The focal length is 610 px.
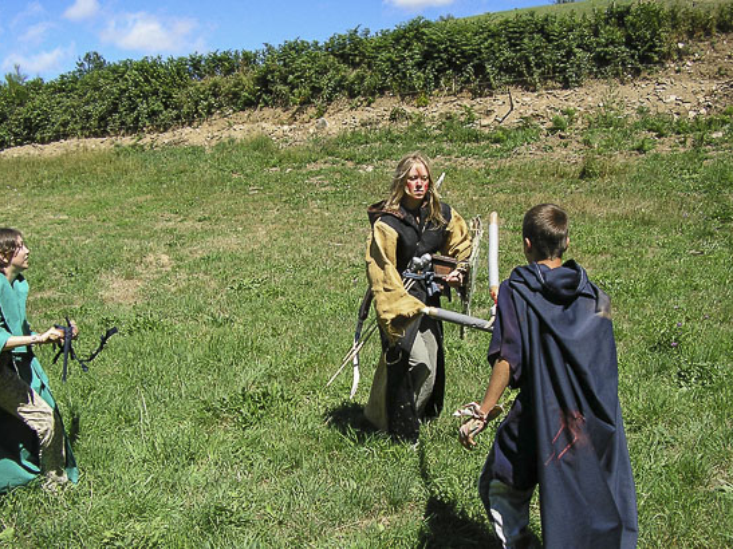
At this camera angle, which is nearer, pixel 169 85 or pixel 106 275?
pixel 106 275

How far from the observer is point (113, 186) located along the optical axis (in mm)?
19875

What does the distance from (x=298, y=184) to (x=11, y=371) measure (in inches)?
567

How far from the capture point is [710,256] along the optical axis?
9531 mm

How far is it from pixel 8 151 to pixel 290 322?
2748cm

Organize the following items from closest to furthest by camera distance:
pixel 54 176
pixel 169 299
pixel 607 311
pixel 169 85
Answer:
1. pixel 607 311
2. pixel 169 299
3. pixel 54 176
4. pixel 169 85

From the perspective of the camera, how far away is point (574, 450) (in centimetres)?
286

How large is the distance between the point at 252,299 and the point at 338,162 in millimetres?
11288

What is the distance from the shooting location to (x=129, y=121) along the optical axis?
88.2 feet

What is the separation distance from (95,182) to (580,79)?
16595mm

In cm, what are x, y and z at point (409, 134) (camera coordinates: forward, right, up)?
(2040, 142, 466)

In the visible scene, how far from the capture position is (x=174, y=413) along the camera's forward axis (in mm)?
5512

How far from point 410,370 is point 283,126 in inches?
804

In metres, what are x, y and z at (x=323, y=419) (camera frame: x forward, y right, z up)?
(5.36, -0.38, -1.27)

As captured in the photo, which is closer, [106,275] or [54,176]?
[106,275]

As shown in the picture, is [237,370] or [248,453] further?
[237,370]

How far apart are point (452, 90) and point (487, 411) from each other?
66.7ft

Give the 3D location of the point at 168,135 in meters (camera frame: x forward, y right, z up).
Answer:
(25.76, -8.42, 5.89)

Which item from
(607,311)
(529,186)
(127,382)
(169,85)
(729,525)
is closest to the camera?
(607,311)

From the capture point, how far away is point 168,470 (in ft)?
14.9

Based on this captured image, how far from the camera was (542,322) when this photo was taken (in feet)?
9.56

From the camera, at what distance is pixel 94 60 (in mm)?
68121

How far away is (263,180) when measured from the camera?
18822 mm
